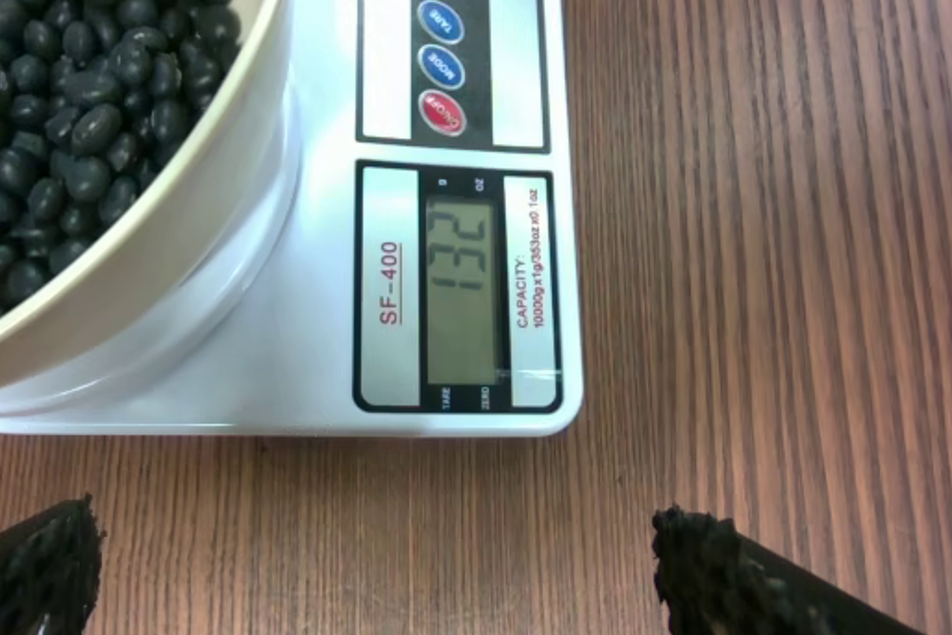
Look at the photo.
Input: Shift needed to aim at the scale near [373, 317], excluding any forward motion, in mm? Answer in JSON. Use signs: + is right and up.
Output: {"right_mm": -4, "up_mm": 5}
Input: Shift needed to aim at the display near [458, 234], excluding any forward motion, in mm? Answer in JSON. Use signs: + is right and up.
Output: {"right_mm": 19, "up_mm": 23}
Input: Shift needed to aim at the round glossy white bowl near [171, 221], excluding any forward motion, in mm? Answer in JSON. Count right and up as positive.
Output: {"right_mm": -29, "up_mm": 49}
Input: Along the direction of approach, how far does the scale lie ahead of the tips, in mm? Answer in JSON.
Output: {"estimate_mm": 71}
